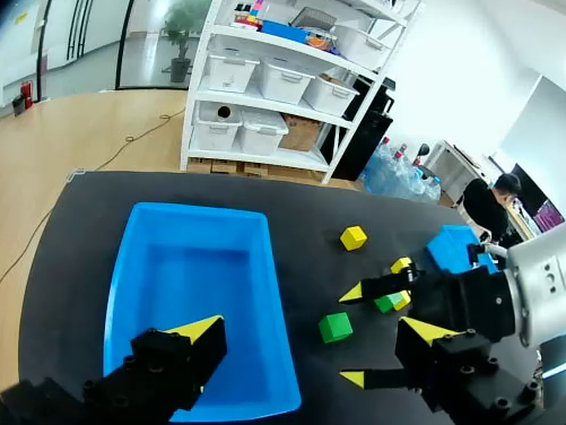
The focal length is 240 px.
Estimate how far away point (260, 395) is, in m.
0.214
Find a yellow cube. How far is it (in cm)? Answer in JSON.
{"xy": [353, 239], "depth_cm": 41.0}
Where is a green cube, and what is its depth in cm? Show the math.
Location: (336, 327)
Opposite edges: (320, 332), (349, 322)
Size in the image = sqrt((349 - 320)**2 + (332 - 322)**2) = 31 px
Real size ~ 3.9 cm
Depth = focal length * real size / size in the image = 240 * 3.9 / 31 = 30.2 cm
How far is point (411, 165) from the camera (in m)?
1.915
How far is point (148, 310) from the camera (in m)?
0.220
